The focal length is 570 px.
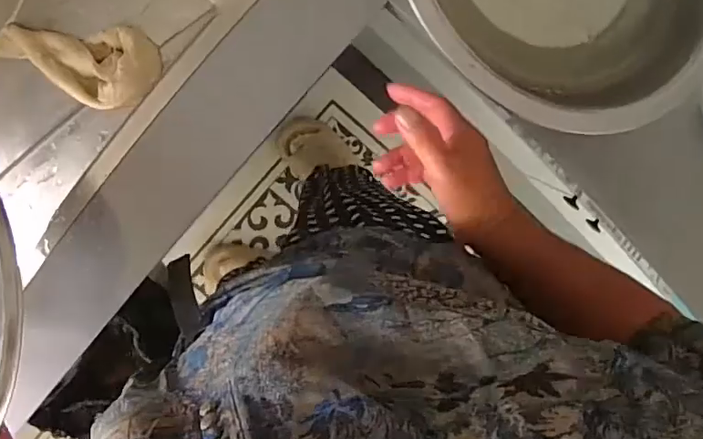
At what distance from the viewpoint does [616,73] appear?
0.492 meters

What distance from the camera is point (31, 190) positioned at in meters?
0.698

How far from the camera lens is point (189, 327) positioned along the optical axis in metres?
0.459

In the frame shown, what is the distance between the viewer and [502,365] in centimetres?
25.3

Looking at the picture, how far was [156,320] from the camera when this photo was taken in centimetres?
60.7

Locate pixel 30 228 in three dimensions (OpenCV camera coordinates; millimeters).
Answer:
(-450, 26, 705)

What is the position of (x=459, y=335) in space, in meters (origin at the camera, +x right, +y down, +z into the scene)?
(0.053, 0.058, 0.273)

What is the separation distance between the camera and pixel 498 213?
414 millimetres

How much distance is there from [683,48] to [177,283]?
0.515 metres

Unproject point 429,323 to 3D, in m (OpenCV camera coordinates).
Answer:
(0.040, 0.054, 0.283)

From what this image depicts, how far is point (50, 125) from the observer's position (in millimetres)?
697

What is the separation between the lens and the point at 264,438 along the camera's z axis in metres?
0.240

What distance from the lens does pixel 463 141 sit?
16.38 inches
